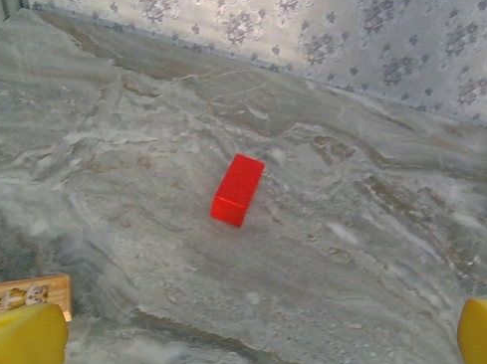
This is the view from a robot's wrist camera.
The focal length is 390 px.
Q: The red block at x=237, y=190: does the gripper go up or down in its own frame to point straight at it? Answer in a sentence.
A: In the tool frame, the vertical direction toward the red block at x=237, y=190 is down.
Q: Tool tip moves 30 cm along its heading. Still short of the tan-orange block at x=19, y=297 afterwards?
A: no
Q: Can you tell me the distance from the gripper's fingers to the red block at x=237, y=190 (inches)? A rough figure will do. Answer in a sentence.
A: Right now, the red block at x=237, y=190 is 10 in from the gripper tips.
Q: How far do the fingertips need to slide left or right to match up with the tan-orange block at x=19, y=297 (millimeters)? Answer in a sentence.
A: Measured left/right from the fingertips, the tan-orange block at x=19, y=297 sits 157 mm to the left.
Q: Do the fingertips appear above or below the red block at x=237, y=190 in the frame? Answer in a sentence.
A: The fingertips appear below the red block at x=237, y=190 in the frame.
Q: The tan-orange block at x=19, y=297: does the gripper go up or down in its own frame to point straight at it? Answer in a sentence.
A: In the gripper's frame, pointing straight at the tan-orange block at x=19, y=297 requires the gripper to move down.
